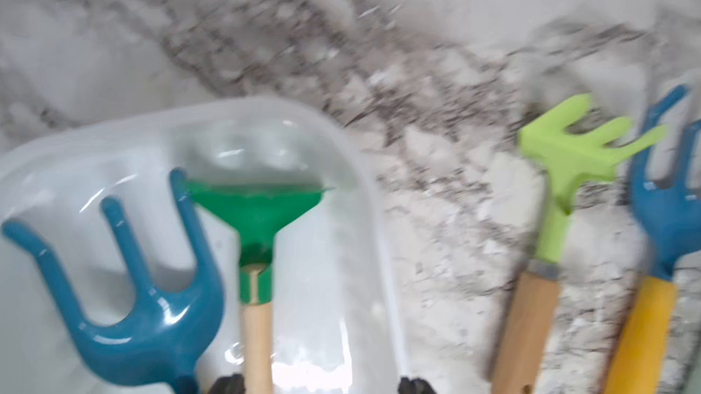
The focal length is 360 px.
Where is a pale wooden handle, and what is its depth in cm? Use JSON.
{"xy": [526, 333], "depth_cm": 22.2}
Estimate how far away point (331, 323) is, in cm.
22.5
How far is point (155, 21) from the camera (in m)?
0.191
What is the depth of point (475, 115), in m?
0.228
